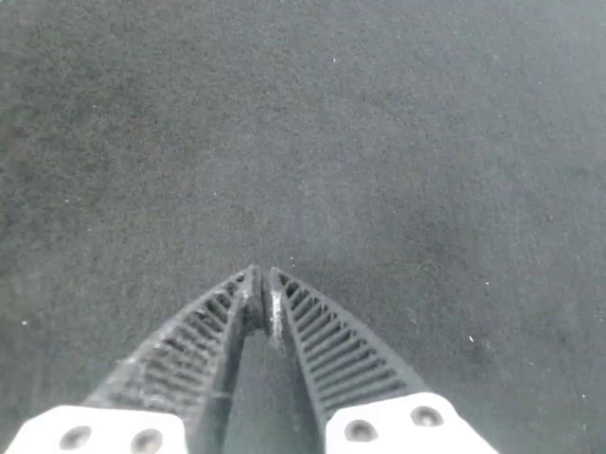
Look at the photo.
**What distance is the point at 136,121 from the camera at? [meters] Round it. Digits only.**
0.16

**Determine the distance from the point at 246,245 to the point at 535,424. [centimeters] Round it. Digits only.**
12

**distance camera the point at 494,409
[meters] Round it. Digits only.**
0.15

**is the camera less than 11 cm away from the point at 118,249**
No.

